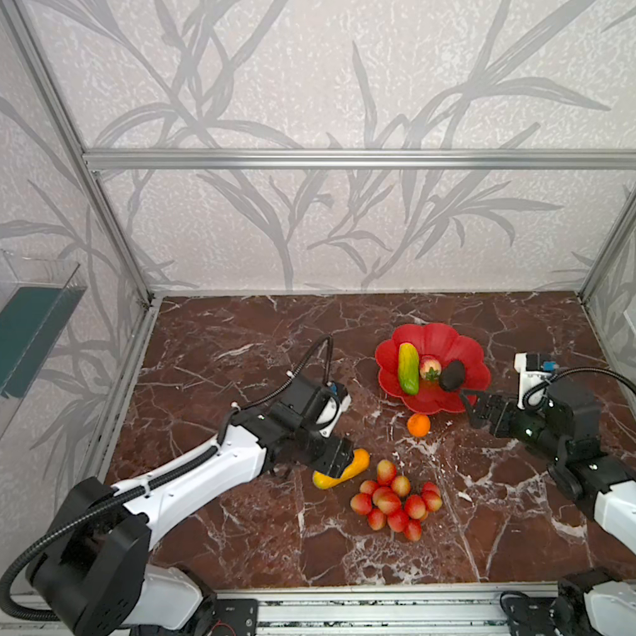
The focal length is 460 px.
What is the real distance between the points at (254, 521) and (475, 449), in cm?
46.3
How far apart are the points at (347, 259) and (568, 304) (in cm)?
59.9
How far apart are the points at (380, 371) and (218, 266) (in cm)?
52.4
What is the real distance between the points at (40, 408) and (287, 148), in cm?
69.8
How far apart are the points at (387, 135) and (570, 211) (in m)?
0.487
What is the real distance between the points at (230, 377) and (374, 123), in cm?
63.2
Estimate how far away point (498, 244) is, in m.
1.175
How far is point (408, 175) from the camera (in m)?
1.022
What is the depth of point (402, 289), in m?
1.284
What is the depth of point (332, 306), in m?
1.219
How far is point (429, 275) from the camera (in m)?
1.250
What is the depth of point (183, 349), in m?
1.130
